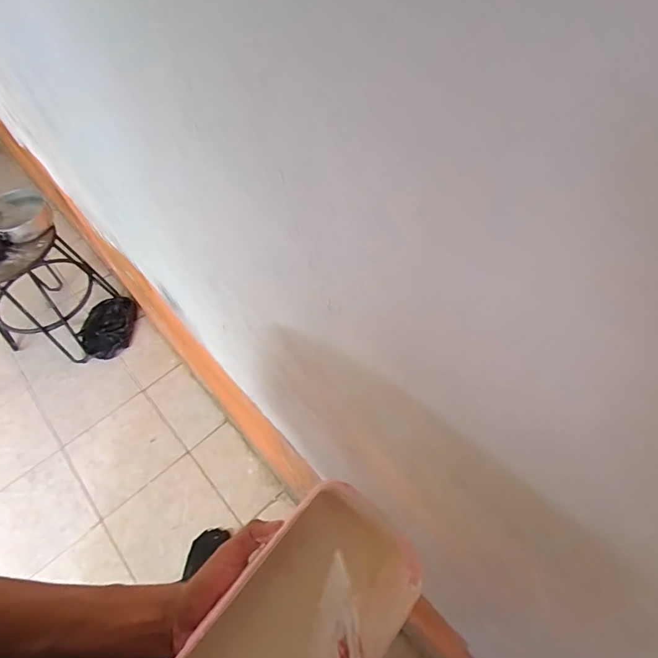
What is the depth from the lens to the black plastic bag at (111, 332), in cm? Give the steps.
Edge pixels: (107, 298), (107, 360)
Real span parallel to the image plane ~ 24.5 cm
Span in the image = 360 - 298 = 62 px
Focal length ~ 430 px
Depth = focal length * real span / span in the image = 430 * 24.5 / 62 = 169.9 cm
